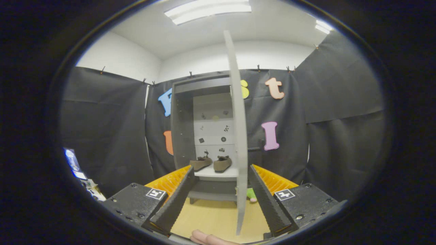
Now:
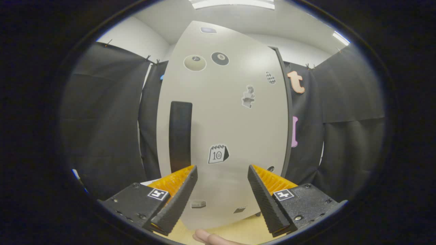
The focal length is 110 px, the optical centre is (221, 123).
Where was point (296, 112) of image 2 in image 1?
[275, 117]
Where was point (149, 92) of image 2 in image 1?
[151, 111]
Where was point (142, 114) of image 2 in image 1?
[148, 130]
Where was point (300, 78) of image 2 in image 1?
[279, 83]
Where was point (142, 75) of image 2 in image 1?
[143, 96]
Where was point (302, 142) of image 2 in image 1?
[285, 144]
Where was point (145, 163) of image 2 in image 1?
[155, 169]
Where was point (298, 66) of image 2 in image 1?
[278, 70]
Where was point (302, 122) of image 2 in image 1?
[283, 126]
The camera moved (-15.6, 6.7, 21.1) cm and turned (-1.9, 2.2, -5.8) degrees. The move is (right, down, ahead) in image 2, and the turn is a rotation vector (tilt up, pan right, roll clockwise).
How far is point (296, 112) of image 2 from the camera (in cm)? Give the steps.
Match in image 1: (275, 117)
Lens distortion: too large to triangulate
Depth by eye ≈ 81.7 cm
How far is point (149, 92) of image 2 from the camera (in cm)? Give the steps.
Match in image 1: (151, 111)
Lens distortion: too large to triangulate
Depth by eye ≈ 86.5 cm
